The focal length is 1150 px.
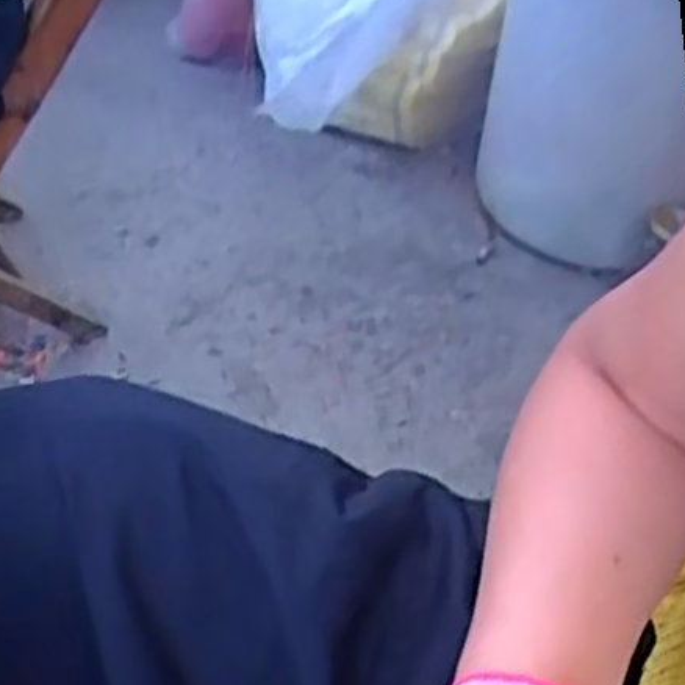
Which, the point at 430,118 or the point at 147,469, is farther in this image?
the point at 430,118

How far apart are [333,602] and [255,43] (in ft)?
4.067

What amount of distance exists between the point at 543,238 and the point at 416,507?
992 mm

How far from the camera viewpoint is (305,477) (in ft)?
1.670

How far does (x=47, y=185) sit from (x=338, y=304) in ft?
1.291

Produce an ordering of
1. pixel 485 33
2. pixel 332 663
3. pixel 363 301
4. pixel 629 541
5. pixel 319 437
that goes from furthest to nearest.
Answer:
pixel 485 33, pixel 363 301, pixel 319 437, pixel 332 663, pixel 629 541

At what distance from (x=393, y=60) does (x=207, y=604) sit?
1134 millimetres

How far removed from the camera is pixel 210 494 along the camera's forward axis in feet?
1.600

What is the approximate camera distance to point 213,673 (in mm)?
470

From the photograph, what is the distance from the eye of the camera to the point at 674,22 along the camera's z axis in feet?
4.295

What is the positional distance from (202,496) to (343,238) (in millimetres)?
993

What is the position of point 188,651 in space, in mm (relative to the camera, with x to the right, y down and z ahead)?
(-65, 130, 474)

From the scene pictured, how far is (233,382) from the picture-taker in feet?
4.186

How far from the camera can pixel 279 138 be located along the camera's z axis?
1.602 m

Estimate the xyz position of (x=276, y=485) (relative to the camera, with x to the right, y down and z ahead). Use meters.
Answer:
(-0.029, 0.062, 0.491)

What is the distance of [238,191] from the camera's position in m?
1.541

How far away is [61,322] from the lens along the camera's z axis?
1.215 m

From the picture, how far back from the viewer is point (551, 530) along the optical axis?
39.8 cm

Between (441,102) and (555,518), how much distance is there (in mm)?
1238

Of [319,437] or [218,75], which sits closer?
[319,437]

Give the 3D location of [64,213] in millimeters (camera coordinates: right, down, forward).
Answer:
(-346, -161, 1425)

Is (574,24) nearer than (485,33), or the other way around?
(574,24)

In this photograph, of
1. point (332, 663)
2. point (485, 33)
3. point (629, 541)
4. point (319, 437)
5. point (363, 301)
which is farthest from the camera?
point (485, 33)
